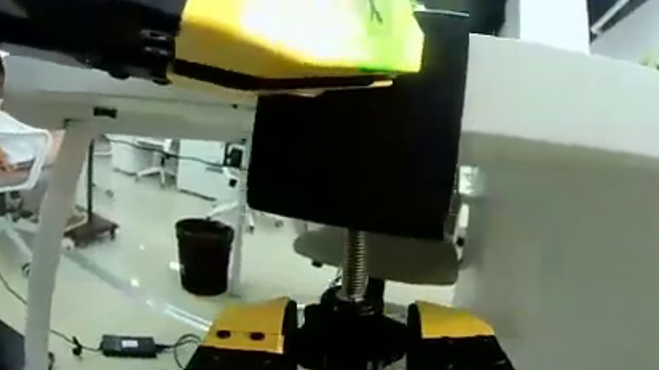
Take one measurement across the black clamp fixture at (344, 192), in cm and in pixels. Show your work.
Physical size ≈ 4.6 cm
Opposite edges: (248, 182), (450, 203)
Size in the image = √((450 − 248)² + (203 − 182)²) = 203 px
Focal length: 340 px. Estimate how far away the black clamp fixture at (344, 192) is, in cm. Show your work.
Distance = focal length × physical size ÷ size in the image = 340 × 4.6 ÷ 203 = 7.7 cm
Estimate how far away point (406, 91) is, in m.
0.071
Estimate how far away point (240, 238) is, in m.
1.262
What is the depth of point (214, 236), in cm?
128.6
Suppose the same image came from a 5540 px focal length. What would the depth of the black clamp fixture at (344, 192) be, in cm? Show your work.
Distance = focal length × physical size ÷ size in the image = 5540 × 4.6 ÷ 203 = 125.5 cm
